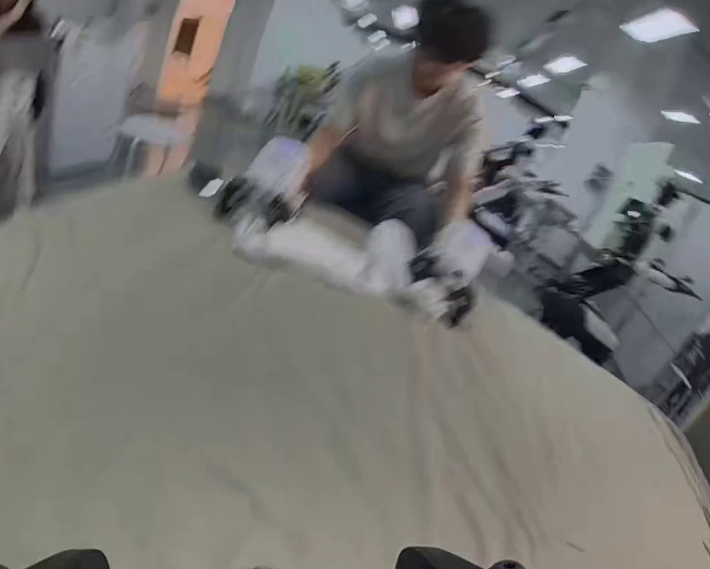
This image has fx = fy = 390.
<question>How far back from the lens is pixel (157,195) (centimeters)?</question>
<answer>76</answer>
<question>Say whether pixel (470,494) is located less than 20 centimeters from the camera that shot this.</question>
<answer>no</answer>
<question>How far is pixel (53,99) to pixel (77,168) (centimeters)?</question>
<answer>50</answer>
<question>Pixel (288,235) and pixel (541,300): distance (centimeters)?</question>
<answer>253</answer>
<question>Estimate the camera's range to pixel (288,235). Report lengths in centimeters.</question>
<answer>74</answer>
